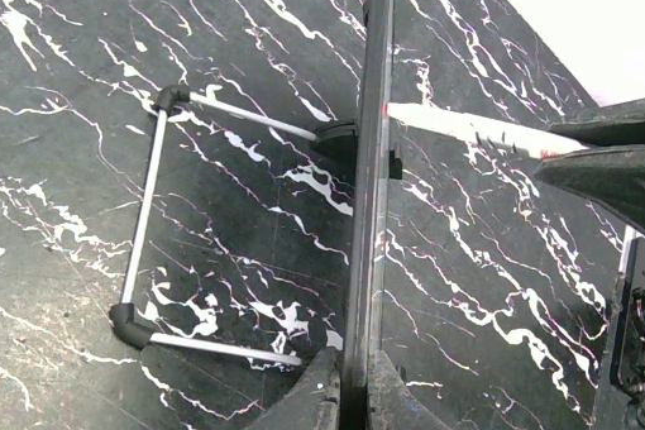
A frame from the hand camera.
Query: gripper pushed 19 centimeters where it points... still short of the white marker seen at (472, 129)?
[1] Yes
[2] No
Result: [2]
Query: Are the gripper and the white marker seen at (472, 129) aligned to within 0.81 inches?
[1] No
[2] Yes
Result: [1]
